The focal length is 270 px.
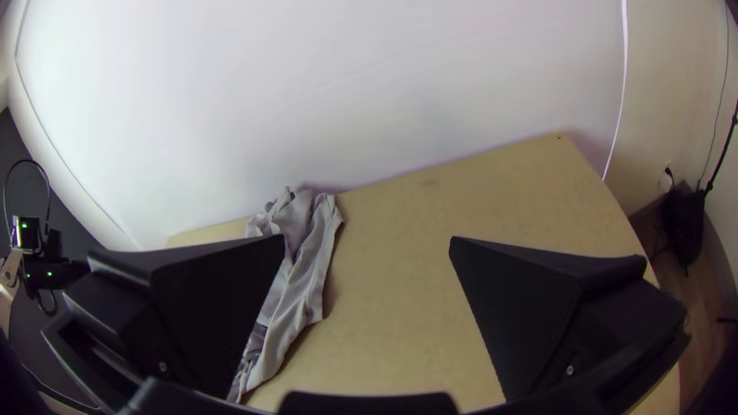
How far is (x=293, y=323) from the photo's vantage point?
34.6cm

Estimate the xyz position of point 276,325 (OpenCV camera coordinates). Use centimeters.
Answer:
(-13.8, 22.8, 33.7)

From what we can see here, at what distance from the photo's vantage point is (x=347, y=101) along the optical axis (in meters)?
0.466

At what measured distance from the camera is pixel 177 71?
399mm

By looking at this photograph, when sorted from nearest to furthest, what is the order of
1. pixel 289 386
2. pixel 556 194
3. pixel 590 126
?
pixel 289 386 → pixel 556 194 → pixel 590 126

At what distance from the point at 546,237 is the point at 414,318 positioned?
0.739 feet

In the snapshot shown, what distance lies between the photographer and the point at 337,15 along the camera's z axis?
1.194 feet

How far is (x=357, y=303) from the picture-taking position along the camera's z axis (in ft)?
1.207

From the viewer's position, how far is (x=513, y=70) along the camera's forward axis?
0.416 metres

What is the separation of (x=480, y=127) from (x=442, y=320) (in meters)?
0.373

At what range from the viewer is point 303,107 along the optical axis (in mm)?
472

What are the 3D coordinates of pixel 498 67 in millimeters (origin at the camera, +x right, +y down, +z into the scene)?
(241, -200, 416)

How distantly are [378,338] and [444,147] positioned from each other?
15.12 inches

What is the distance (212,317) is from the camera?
5.6cm

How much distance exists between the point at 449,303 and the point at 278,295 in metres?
0.283

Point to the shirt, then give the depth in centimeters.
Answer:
(295,285), 40.6 centimeters

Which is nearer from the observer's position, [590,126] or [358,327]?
[358,327]

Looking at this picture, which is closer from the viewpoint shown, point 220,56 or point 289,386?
point 289,386
